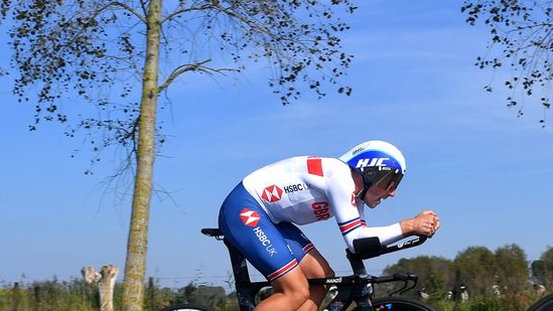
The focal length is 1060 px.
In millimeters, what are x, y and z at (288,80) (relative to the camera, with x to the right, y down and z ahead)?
(207, -1262, 17816)

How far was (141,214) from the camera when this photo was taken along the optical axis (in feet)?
56.6

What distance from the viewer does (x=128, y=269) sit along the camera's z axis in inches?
676

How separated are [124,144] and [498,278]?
709cm

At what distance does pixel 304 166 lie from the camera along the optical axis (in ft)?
20.6

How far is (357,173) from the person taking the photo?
613 cm

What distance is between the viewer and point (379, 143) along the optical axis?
6164mm

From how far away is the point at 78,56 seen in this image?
18158 millimetres

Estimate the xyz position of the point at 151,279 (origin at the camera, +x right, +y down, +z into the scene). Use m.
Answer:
(-2.31, 2.31, 20.02)

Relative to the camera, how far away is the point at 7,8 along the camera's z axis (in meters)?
17.3

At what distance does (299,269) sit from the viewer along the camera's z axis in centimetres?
641

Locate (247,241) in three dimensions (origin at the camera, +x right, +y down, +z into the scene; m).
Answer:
(-0.17, 0.51, 6.38)

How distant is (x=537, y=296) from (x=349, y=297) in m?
10.8

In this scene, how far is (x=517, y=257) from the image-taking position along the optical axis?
38.8m
